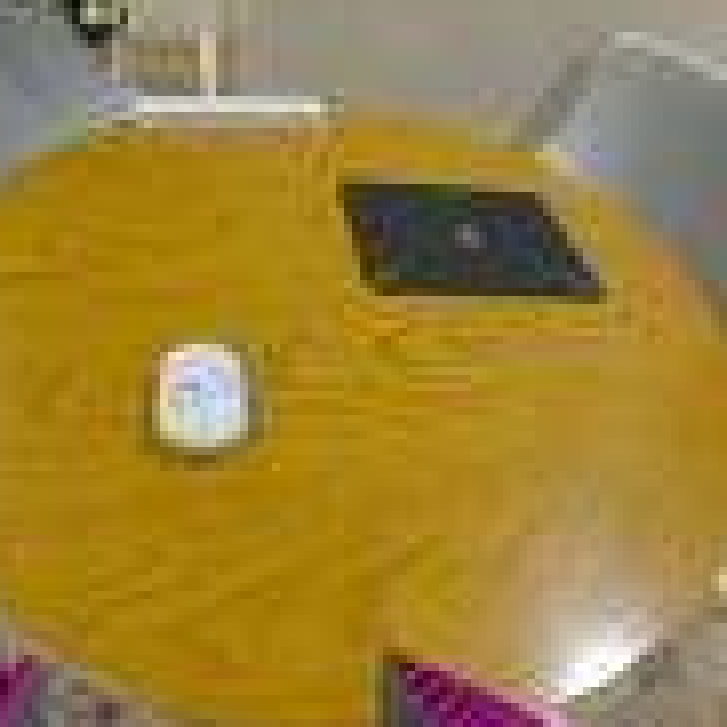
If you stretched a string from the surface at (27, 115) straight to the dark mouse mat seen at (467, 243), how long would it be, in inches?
40

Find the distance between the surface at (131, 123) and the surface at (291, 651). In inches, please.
27

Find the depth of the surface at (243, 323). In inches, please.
22

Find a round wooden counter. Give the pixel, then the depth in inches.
(43, 555), 15 in

